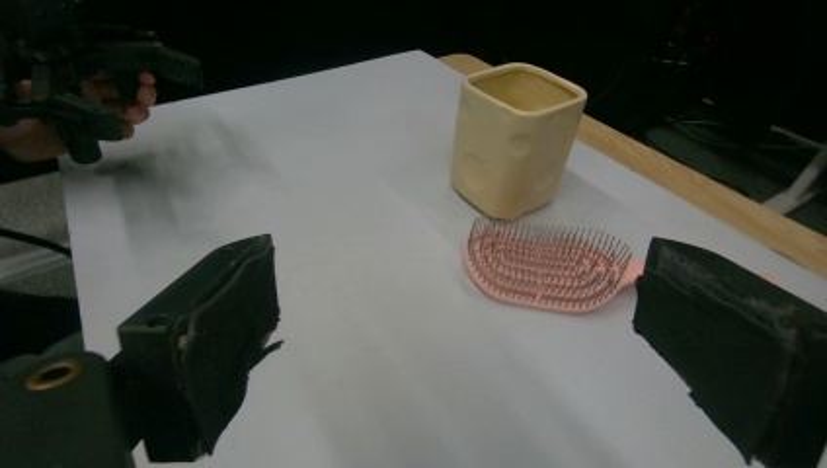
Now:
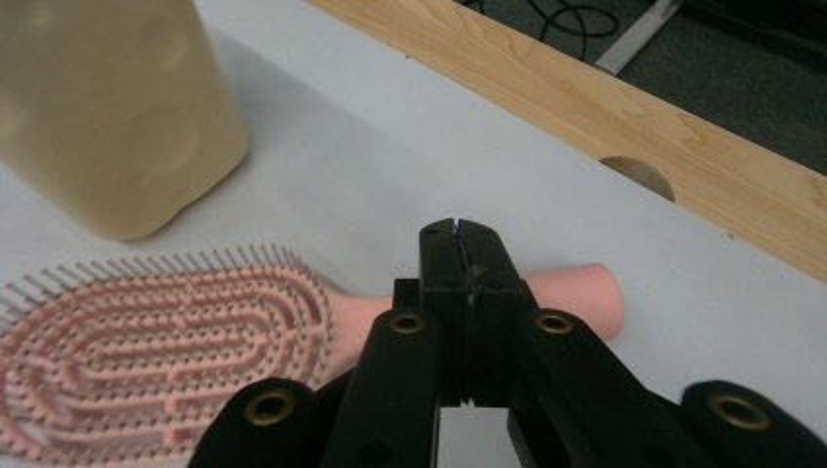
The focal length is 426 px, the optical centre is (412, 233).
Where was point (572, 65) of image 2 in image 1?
[732, 195]
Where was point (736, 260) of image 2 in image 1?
out of view
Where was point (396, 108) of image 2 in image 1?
[629, 193]
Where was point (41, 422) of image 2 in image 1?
[489, 273]
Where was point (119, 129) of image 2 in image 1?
[537, 166]
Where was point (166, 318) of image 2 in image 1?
[531, 252]
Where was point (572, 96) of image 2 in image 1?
[734, 211]
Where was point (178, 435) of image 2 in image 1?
[543, 297]
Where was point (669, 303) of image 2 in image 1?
hidden
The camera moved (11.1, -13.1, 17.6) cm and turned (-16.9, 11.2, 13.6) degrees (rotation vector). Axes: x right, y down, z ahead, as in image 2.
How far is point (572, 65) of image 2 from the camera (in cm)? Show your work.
In image 1: (732, 195)
Lens distortion: small
Corrected for the turn = (732, 195) rotated by (16.9, -11.2, -13.6) degrees = (609, 9)
Parallax in y = 9 - 65 = -56 px
Pixels from centre = 9 - 233 = -224 px
Depth = (focal length * move down - pixels from centre * move ahead) / parallax = (426 * (-13.1) - (-224) * 17.6) / (-56) = (-5580.6 - (-3942.4)) / (-56) = -1638.2 / (-56) = 29.3 cm
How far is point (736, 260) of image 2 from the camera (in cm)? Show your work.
In image 1: out of view, so can't triangulate
Estimated depth: about 19.4 cm
